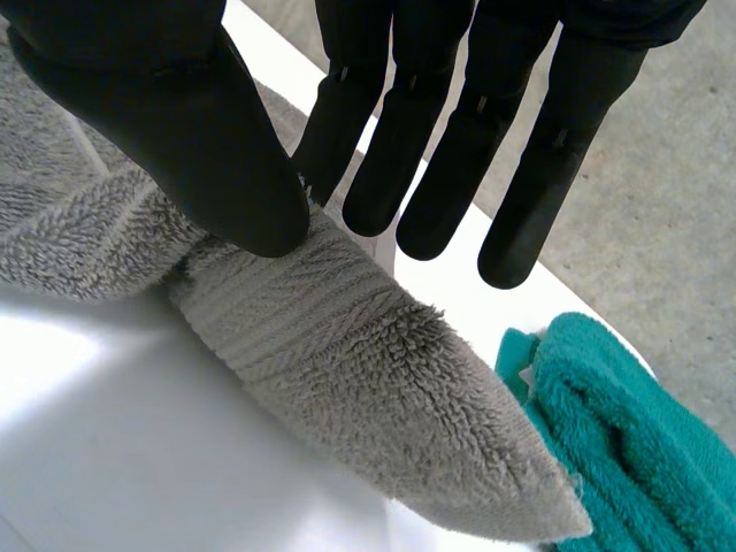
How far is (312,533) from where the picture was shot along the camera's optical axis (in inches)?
6.74

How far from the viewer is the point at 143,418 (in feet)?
0.53

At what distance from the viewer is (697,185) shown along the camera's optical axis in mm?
488

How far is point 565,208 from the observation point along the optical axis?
549 mm

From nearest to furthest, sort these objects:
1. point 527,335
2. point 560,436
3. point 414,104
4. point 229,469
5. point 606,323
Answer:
1. point 414,104
2. point 229,469
3. point 560,436
4. point 527,335
5. point 606,323

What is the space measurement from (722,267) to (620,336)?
135mm

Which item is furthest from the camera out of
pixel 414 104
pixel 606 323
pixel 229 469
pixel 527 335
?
pixel 606 323

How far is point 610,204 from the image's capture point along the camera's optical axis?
1.733ft

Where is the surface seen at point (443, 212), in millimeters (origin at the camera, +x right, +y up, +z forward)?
(23, 18, 134)

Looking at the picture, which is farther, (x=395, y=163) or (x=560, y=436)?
(x=560, y=436)

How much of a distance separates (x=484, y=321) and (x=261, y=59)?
36.0 cm

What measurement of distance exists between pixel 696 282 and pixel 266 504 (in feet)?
1.82

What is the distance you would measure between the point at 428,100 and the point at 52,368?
15.1cm

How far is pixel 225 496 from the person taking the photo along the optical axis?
0.528ft

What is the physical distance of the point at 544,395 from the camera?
212 mm

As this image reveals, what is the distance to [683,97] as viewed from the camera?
0.47 metres

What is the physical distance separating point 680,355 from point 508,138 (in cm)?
34.1

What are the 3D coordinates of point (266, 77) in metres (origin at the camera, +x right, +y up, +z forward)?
(-0.097, 0.194, 0.450)

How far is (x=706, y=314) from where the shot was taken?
1.726 feet

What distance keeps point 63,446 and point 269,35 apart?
0.57m

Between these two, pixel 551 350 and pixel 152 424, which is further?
pixel 551 350

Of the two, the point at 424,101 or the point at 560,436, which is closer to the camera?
the point at 424,101

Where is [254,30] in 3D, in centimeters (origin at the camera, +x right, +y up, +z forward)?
(-13.3, 29.5, 54.9)
